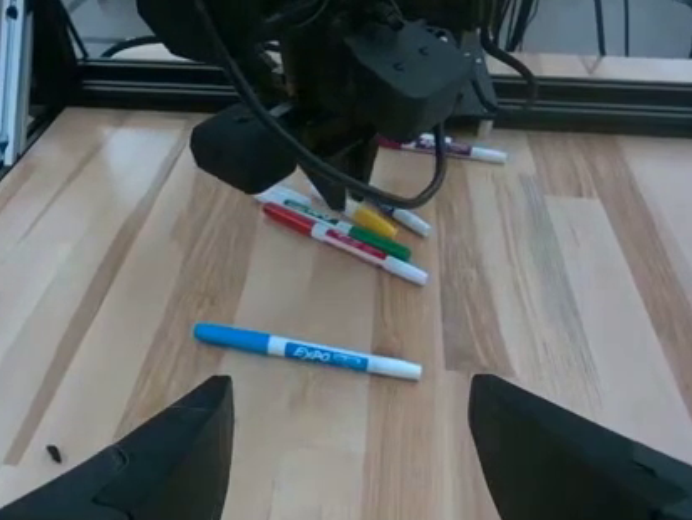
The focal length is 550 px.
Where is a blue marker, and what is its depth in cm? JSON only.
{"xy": [255, 341], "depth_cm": 32.2}
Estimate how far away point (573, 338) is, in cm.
33.2
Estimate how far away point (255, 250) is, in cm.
39.1
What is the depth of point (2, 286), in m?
0.370
